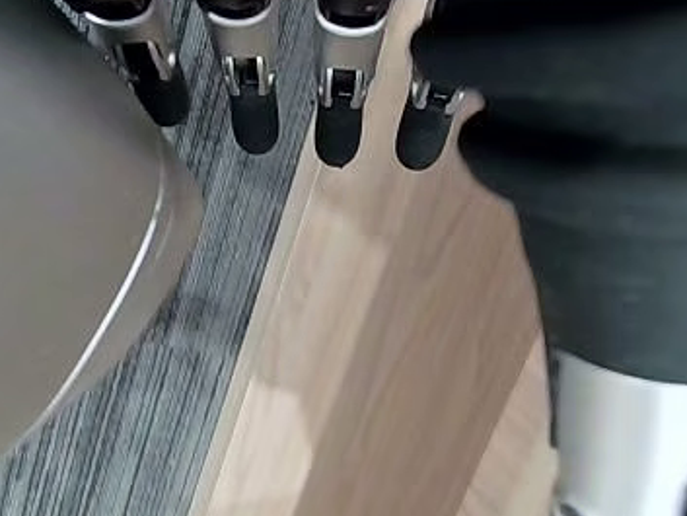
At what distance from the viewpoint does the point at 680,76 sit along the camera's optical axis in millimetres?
50

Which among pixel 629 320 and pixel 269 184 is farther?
pixel 269 184

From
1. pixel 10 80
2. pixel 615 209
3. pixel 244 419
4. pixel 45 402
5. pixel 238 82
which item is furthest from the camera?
pixel 244 419

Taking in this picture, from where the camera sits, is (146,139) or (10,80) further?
(146,139)

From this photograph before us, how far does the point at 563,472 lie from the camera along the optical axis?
0.077 meters

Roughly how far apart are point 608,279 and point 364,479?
1.968ft

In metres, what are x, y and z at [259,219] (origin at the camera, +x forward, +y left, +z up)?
(0.586, 0.081, 0.038)

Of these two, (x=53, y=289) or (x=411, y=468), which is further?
(x=411, y=468)

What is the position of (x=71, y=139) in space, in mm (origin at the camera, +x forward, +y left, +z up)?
(90, 41, 18)

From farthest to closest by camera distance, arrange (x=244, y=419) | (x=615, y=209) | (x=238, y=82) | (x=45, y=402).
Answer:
(x=244, y=419)
(x=238, y=82)
(x=45, y=402)
(x=615, y=209)

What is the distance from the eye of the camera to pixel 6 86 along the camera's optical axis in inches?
3.11

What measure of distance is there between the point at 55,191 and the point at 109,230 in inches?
0.58

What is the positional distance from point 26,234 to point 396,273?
469 mm

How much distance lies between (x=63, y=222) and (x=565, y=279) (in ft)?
0.240

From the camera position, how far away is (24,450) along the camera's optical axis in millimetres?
581

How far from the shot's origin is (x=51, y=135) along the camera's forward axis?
0.285ft

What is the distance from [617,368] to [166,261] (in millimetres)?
90

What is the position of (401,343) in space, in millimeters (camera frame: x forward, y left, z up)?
(574, -55, -81)

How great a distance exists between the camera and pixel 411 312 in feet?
1.852

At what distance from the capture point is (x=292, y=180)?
0.546 meters

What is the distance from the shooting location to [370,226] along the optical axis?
0.528m

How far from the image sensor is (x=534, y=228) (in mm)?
66

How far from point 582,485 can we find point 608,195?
3.8cm
